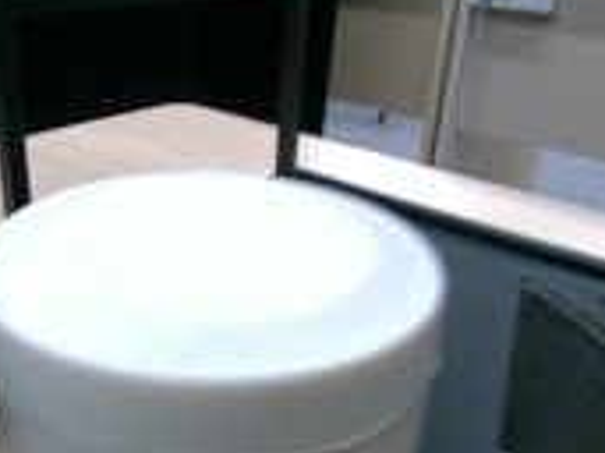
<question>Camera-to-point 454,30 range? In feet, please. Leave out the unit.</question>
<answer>5.4</answer>
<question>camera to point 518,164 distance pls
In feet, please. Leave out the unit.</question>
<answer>5.8</answer>
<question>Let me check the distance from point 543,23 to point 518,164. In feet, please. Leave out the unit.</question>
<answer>1.1</answer>
